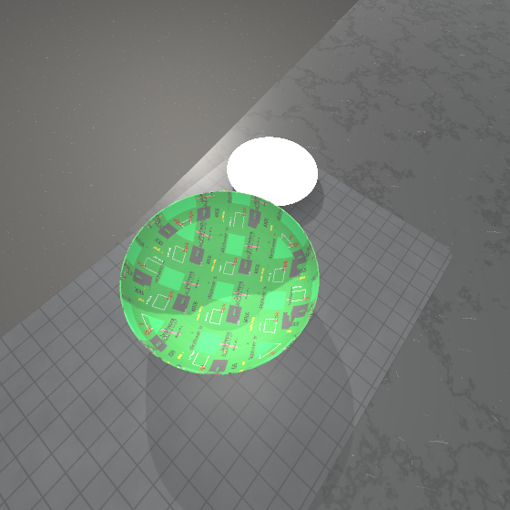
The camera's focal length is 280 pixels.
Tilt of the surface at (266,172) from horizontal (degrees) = 0
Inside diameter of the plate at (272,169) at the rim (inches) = 5.9
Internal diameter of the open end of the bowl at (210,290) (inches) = 8.9
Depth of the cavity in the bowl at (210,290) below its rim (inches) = 2.9
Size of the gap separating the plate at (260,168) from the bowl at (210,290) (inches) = 1.7
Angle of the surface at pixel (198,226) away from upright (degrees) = 44
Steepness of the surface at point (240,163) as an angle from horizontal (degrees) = 31
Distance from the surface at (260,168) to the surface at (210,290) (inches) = 9.4
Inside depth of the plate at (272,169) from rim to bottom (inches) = 0.6
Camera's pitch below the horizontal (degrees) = 63
